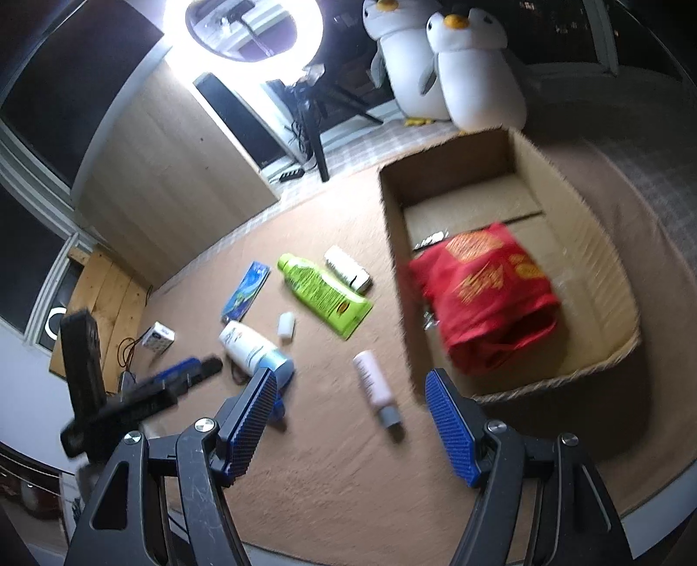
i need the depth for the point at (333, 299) 299 millimetres
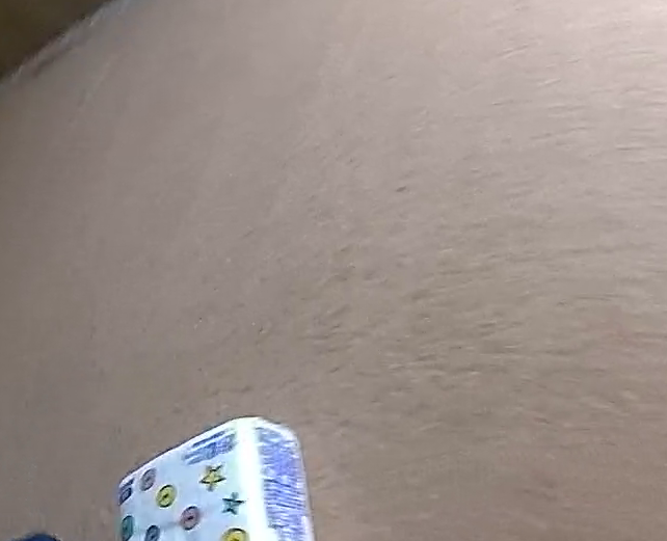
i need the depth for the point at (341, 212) 227 millimetres
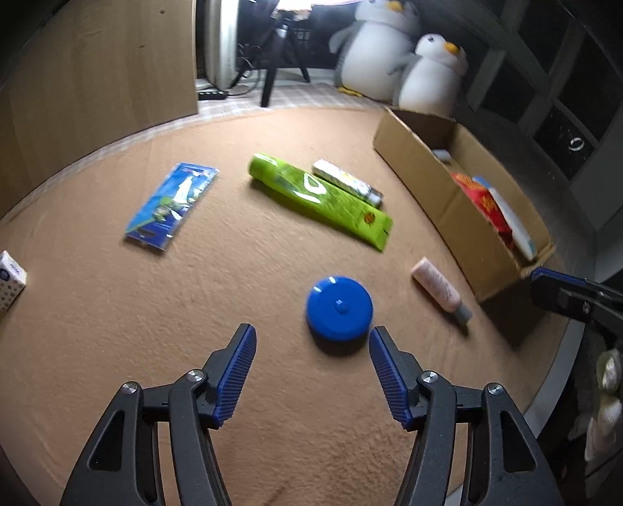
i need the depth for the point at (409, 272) 211 millimetres
